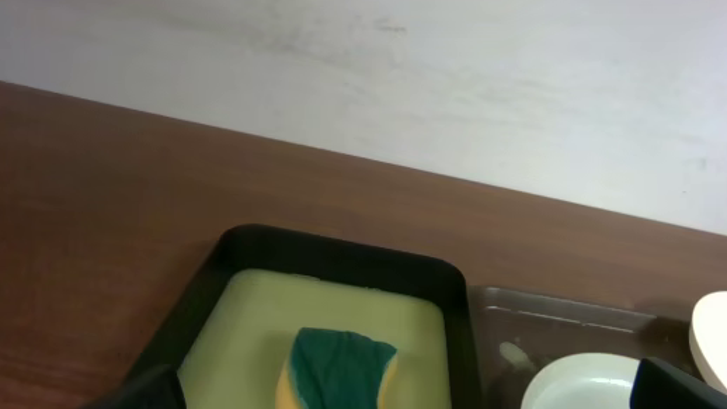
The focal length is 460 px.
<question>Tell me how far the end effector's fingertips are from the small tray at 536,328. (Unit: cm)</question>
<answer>32.1</answer>
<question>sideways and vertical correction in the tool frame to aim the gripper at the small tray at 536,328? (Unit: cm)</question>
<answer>right 10.8, down 18.1</answer>
